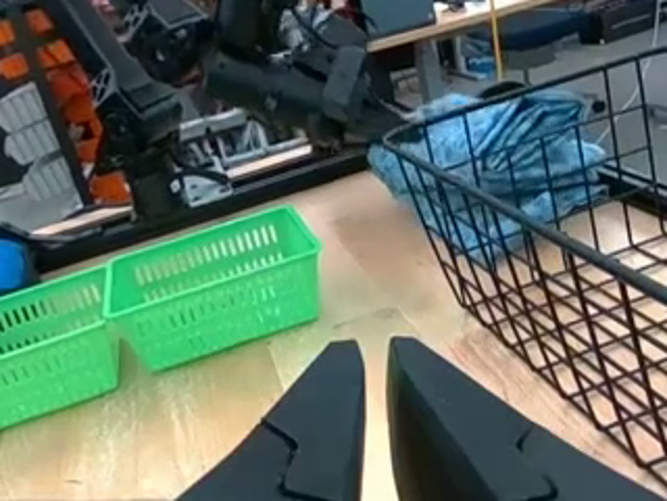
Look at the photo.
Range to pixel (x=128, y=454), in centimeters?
approximately 38.9 cm
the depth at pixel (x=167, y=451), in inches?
approximately 15.1 in
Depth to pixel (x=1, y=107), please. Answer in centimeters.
approximately 252.2 cm
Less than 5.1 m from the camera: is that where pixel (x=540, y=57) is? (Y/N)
Y
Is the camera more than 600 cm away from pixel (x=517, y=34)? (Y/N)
N
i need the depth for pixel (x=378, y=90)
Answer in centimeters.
approximately 60.0 cm
